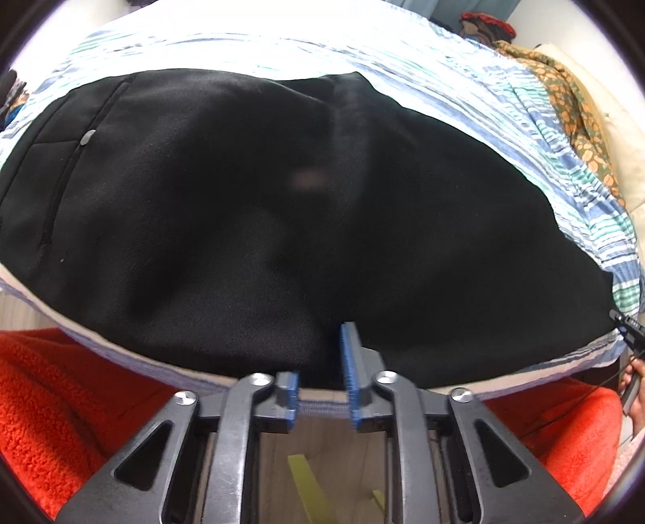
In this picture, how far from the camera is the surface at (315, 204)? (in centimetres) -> The camera is 14.0 cm from the surface at (315, 204).
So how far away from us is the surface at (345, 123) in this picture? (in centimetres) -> Around 16.0 cm.
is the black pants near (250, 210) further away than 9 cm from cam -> yes
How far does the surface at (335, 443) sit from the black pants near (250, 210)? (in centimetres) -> Best guess: 59.7 cm.
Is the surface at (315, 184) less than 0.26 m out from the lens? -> yes
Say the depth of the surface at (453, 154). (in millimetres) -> 175 mm from the camera.
